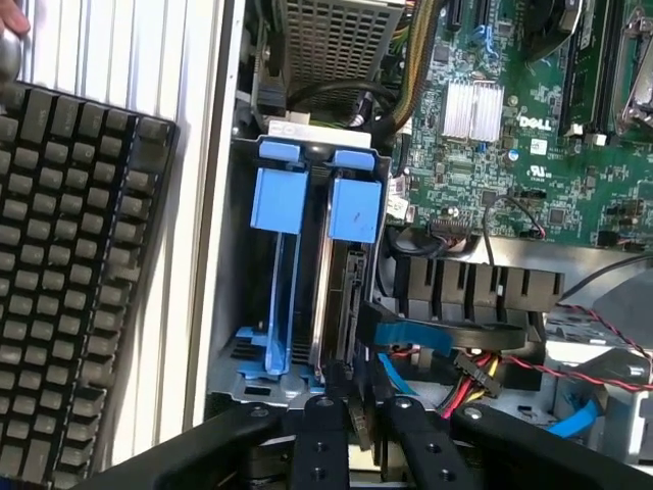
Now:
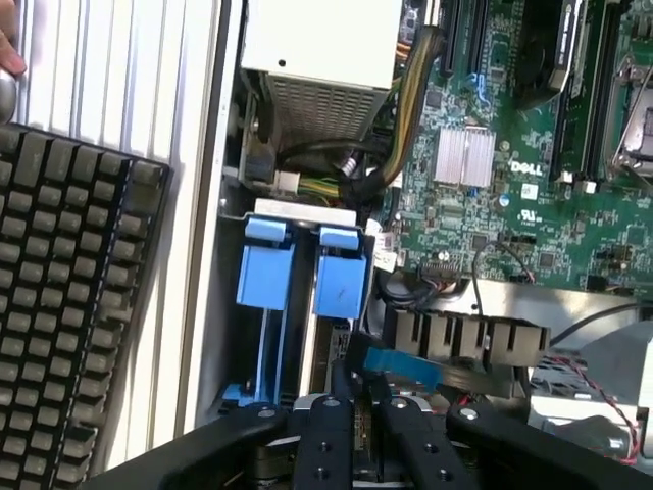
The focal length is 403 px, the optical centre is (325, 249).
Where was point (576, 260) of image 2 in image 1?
[587, 216]
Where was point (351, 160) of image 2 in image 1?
[359, 117]
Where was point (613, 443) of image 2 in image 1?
[634, 371]
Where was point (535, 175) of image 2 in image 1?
[543, 130]
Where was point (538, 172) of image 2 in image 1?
[547, 126]
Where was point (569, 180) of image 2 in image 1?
[579, 132]
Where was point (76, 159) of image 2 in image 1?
[82, 115]
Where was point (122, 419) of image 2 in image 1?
[131, 382]
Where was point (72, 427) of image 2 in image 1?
[82, 387]
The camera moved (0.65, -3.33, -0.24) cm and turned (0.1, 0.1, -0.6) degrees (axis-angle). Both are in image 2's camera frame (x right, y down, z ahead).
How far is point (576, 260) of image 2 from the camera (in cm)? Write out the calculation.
Match in image 1: (587, 216)
Lens distortion: small
Corrected for the turn = (587, 216) rotated by (-0.1, -0.1, 0.6) degrees = (586, 219)
Shift in y = 219 − 260 = -41 px
Pixels from centre = 219 − 249 = -30 px
Depth = (focal length × move down − pixels from centre × move ahead) ÷ shift = (403 × (-3.33) − (-30) × (-0.24)) ÷ (-41) = (-1341.99 − 7.2) ÷ (-41) = -1349.19 ÷ (-41) = 32.9 cm
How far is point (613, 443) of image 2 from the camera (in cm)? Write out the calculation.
Match in image 1: (634, 371)
Lens distortion: small
Corrected for the turn = (634, 371) rotated by (-0.1, -0.1, 0.6) degrees = (632, 375)
Shift in y = 375 − 443 = -68 px
Pixels from centre = 375 − 249 = 126 px
Depth = (focal length × move down − pixels from centre × move ahead) ÷ shift = (403 × (-3.33) − 126 × (-0.24)) ÷ (-68) = (-1341.99 − (-30.24)) ÷ (-68) = -1311.75 ÷ (-68) = 19.3 cm
